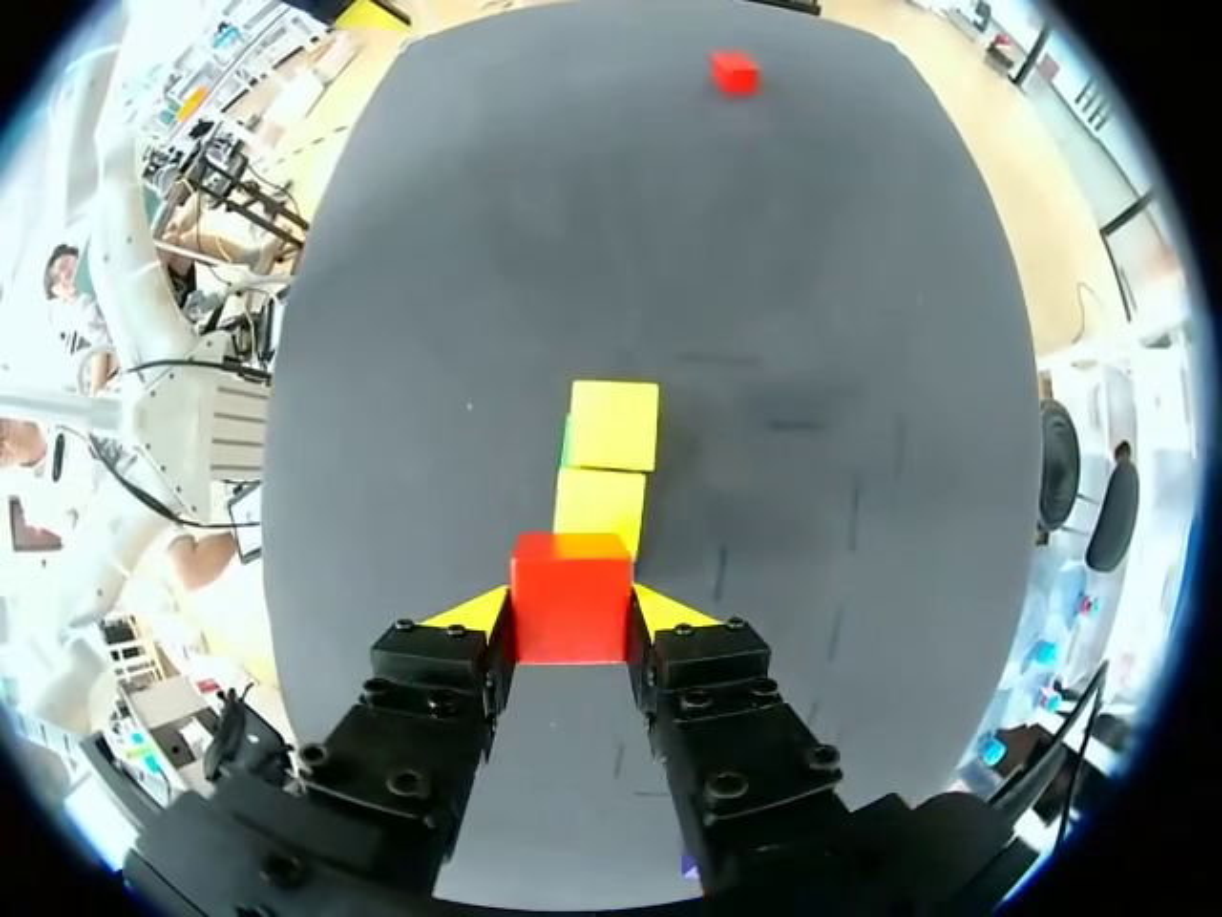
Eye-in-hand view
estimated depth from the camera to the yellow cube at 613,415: 14.0 cm
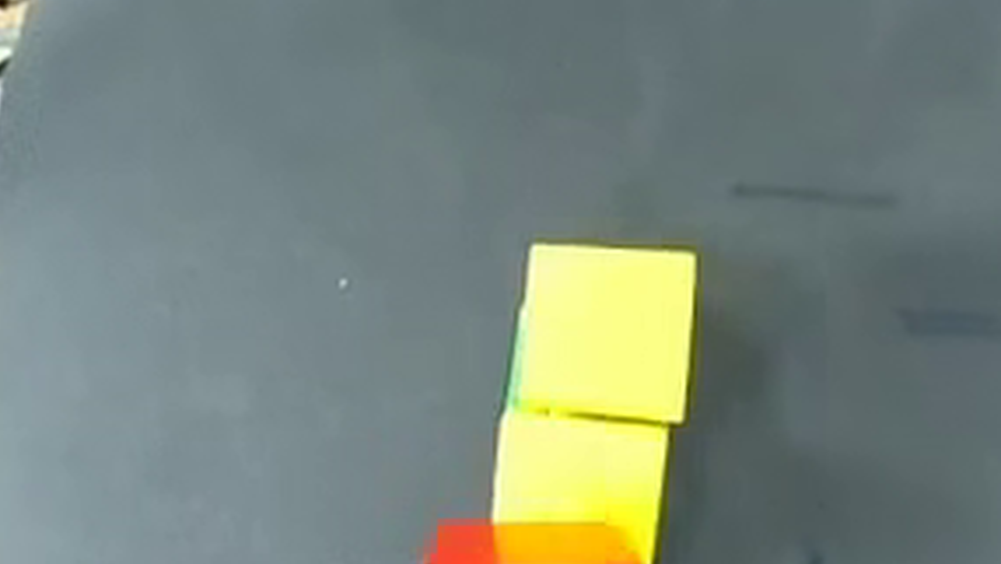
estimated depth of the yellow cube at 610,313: 13.3 cm
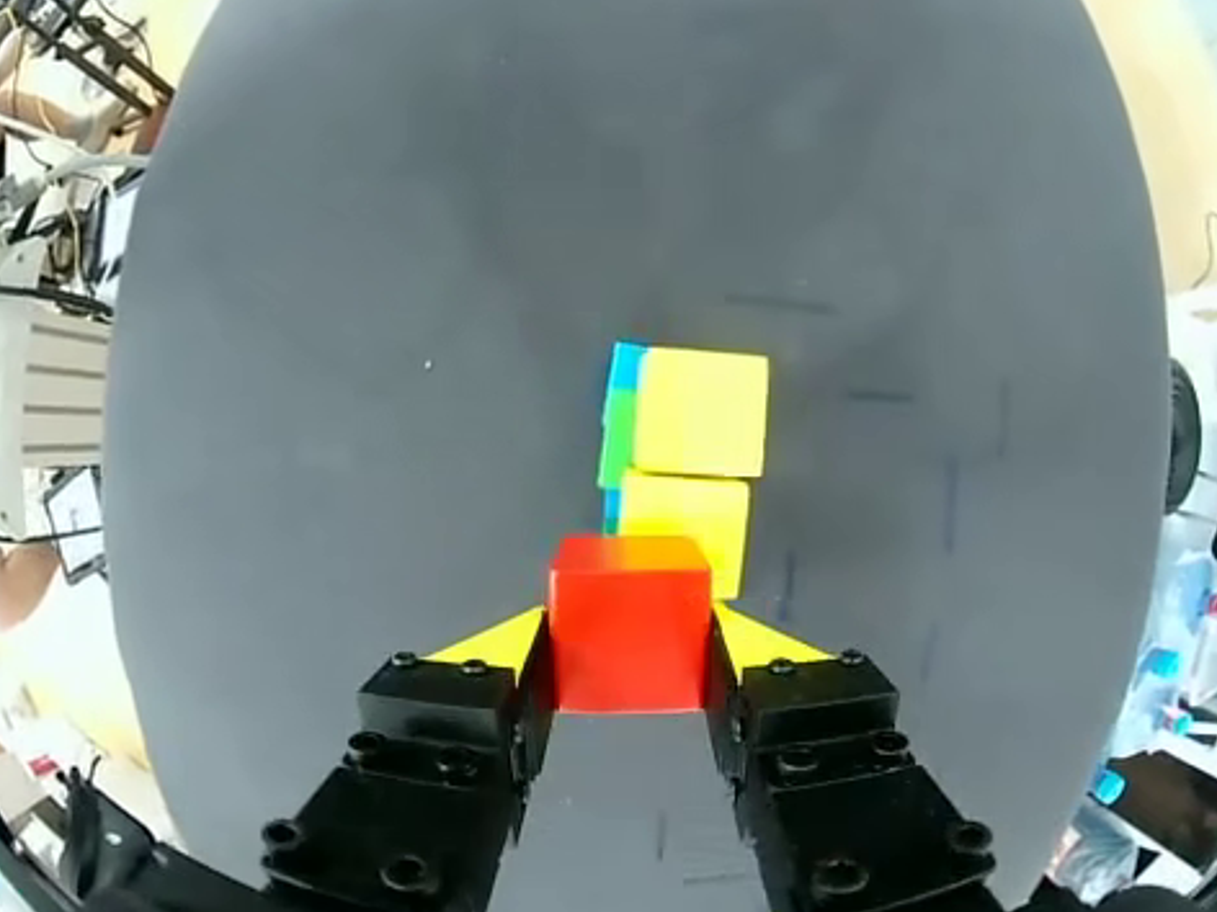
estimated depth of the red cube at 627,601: 9.3 cm
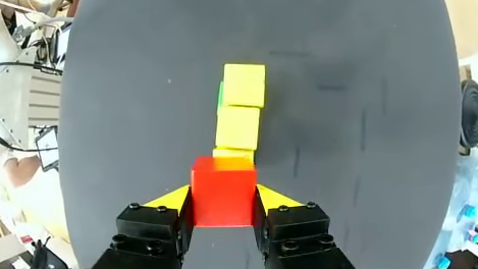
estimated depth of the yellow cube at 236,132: 15.6 cm
